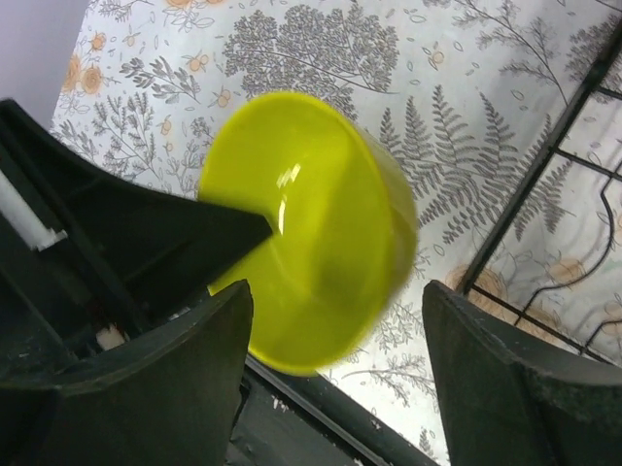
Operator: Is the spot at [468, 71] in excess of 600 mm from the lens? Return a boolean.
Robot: false
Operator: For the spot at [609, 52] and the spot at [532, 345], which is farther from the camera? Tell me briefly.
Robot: The spot at [609, 52].
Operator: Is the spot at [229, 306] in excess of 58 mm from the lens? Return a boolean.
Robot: true
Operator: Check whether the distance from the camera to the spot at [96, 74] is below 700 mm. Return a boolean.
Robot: true
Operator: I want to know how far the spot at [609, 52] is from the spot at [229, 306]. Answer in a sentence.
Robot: It comes to 256 mm.
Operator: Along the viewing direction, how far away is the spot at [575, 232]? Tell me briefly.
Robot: Somewhere near 239 mm.
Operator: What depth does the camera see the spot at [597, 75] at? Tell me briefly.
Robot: Somewhere near 232 mm.
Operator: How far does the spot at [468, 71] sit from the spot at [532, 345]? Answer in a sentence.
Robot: It's about 231 mm.
